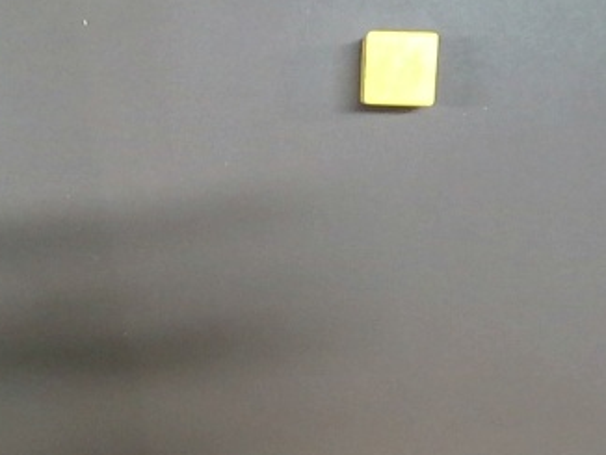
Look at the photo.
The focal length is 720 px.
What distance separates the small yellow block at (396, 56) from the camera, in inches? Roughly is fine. ~20 inches
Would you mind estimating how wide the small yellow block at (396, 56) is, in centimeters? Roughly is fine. ~5 centimeters
